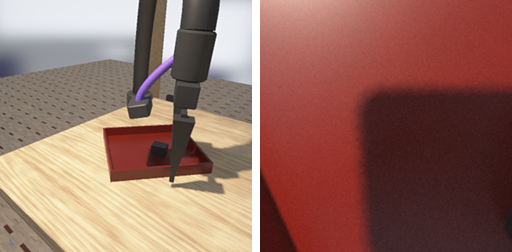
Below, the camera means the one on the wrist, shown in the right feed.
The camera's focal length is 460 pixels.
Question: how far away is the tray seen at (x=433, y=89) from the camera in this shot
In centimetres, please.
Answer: Approx. 10.7 centimetres

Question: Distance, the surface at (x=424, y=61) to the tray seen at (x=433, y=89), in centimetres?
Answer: Approx. 0.7 centimetres

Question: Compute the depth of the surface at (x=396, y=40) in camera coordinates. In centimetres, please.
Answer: Approx. 10.5 centimetres

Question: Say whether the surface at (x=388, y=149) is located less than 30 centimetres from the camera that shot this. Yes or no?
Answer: Yes

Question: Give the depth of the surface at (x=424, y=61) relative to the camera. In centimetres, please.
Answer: Approx. 10.6 centimetres

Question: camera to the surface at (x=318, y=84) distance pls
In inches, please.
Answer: Approx. 4.2 inches

